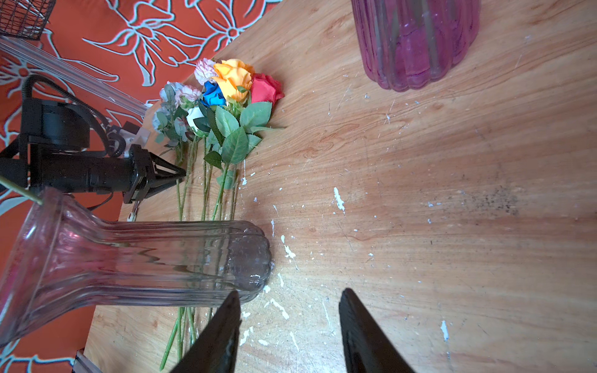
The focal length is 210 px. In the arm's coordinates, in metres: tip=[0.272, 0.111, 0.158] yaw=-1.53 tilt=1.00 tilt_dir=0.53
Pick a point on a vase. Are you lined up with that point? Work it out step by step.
Vase: at (417, 36)
Going straight down, the gripper lands at: (376, 281)
Error right in the picture ≈ 0.080 m
Error up in the picture ≈ 0.187 m
Picture right, in the arm's axes = (cos(yaw), sin(yaw)) = (cos(-1.53), sin(-1.53)) = (0.041, -0.999)
Picture up, in the arm's axes = (-sin(yaw), cos(yaw)) = (0.999, 0.041)
Move = error right × picture right + error up × picture up = 0.080 × (0.041, -0.999) + 0.187 × (0.999, 0.041) = (0.190, -0.072) m
Goal = tip + move = (0.272, 0.111) + (0.190, -0.072) = (0.462, 0.039) m
Distance to move = √(0.190² + (-0.072)²) = 0.203 m
Lined up (within 0.02 m)? 0.203 ≥ 0.02, so no
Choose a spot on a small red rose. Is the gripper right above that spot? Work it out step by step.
Small red rose: at (266, 89)
Going straight down, the gripper lands at: (376, 281)
Error right in the picture ≈ -0.119 m
Error up in the picture ≈ 0.256 m
Picture right, in the arm's axes = (cos(yaw), sin(yaw)) = (cos(-1.53), sin(-1.53)) = (0.041, -0.999)
Picture up, in the arm's axes = (-sin(yaw), cos(yaw)) = (0.999, 0.041)
Move = error right × picture right + error up × picture up = -0.119 × (0.041, -0.999) + 0.256 × (0.999, 0.041) = (0.251, 0.129) m
Goal = tip + move = (0.272, 0.111) + (0.251, 0.129) = (0.523, 0.240) m
Distance to move = √(0.251² + 0.129²) = 0.282 m
Lined up (within 0.02 m)? 0.282 ≥ 0.02, so no
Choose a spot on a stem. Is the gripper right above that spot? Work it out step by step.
Stem: at (218, 200)
Going straight down, the gripper lands at: (376, 281)
Error right in the picture ≈ -0.245 m
Error up in the picture ≈ 0.115 m
Picture right, in the arm's axes = (cos(yaw), sin(yaw)) = (cos(-1.53), sin(-1.53)) = (0.041, -0.999)
Picture up, in the arm's axes = (-sin(yaw), cos(yaw)) = (0.999, 0.041)
Move = error right × picture right + error up × picture up = -0.245 × (0.041, -0.999) + 0.115 × (0.999, 0.041) = (0.105, 0.249) m
Goal = tip + move = (0.272, 0.111) + (0.105, 0.249) = (0.377, 0.360) m
Distance to move = √(0.105² + 0.249²) = 0.270 m
Lined up (within 0.02 m)? 0.270 ≥ 0.02, so no
